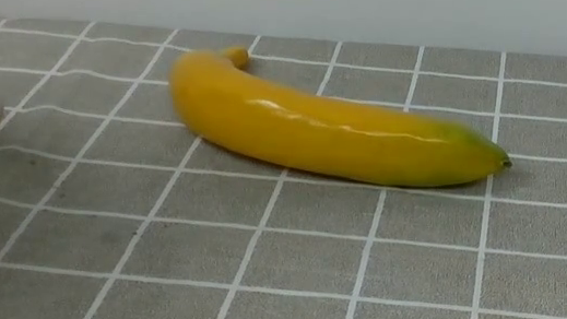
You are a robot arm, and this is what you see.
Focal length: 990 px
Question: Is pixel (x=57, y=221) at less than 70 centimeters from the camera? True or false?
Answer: true

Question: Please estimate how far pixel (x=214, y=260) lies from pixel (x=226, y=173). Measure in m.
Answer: 0.065

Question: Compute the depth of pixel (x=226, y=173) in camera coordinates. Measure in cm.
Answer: 46.9

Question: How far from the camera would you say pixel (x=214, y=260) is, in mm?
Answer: 414

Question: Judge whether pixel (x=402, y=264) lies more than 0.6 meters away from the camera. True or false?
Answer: false

